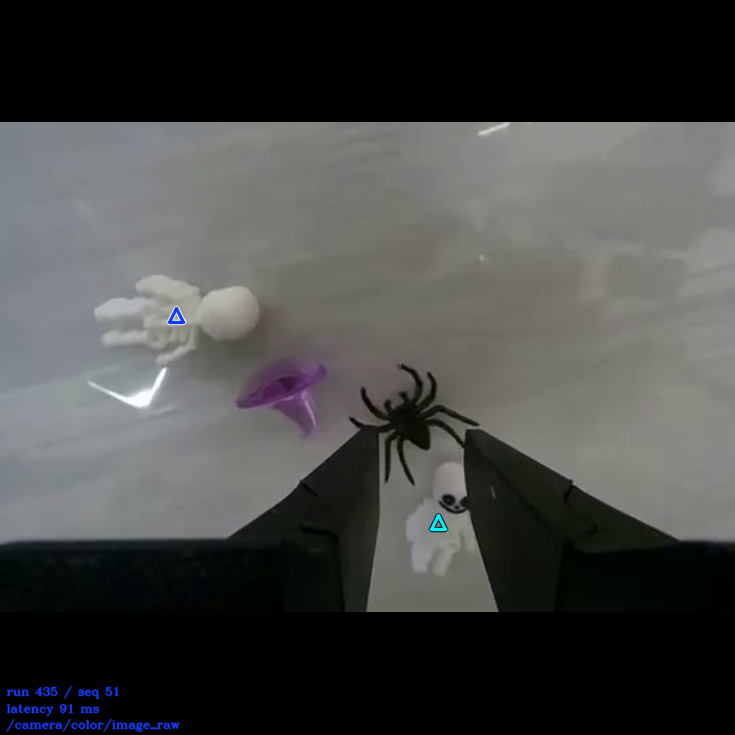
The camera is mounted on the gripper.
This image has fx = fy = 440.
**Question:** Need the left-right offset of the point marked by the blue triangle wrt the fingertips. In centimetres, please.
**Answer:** Left by 6.0 centimeters

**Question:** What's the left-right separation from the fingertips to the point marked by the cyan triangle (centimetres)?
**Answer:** Right by 0.6 centimeters

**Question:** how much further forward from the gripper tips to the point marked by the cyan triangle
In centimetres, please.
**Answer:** 0.7 centimeters

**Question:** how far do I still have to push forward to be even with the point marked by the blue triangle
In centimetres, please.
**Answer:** 0.7 centimeters

